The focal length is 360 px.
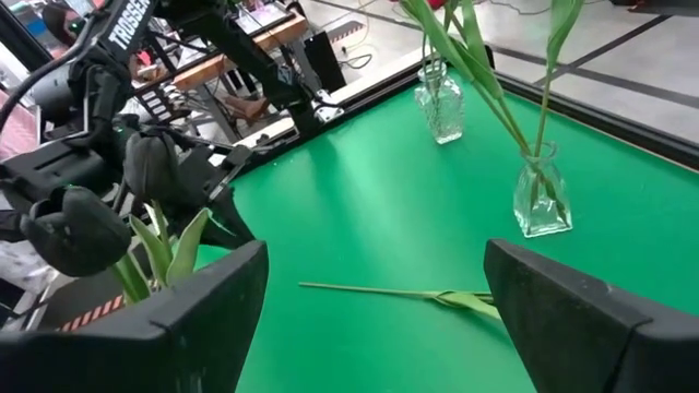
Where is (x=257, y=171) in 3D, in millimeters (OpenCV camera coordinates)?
(-211, -56, 825)

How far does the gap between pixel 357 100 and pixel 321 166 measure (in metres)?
0.25

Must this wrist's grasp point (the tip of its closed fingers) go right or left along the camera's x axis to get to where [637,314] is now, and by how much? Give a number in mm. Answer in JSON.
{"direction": "right", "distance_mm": 40}

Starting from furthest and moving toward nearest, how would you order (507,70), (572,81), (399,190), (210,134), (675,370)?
(210,134)
(507,70)
(572,81)
(399,190)
(675,370)

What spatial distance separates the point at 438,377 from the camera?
0.36 meters

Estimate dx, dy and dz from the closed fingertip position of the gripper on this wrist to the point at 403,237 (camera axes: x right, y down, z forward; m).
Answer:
(0.070, 0.042, 0.410)

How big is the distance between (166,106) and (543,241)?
87.81 inches

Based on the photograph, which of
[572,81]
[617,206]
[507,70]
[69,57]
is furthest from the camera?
[507,70]

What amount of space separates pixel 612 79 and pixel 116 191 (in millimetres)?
2521

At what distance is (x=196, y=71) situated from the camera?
5.755 feet

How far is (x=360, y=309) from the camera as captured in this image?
1.493 ft

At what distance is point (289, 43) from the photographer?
2067 mm

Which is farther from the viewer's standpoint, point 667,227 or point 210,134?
point 210,134

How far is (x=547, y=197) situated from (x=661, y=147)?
0.605 ft

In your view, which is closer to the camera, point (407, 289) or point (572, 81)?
point (407, 289)

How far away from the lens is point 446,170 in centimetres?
59.0

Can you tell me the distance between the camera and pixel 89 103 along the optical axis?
13.37 inches

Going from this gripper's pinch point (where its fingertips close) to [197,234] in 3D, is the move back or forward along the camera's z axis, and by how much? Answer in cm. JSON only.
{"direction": "forward", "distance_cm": 16.8}

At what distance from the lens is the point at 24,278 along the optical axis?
8.972 ft

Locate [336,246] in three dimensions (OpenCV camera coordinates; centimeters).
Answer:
(-1.8, 7.8, 55.6)

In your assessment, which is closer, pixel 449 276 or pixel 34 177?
pixel 34 177

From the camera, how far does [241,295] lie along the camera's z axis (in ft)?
0.27

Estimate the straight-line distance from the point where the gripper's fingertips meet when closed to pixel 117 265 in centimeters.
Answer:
14.7

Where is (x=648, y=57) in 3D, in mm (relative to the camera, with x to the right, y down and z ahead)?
(1748, -809, 2059)

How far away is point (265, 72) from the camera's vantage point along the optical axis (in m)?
0.68

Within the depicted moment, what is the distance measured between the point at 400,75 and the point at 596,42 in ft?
7.42

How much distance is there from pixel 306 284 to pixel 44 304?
3.19m
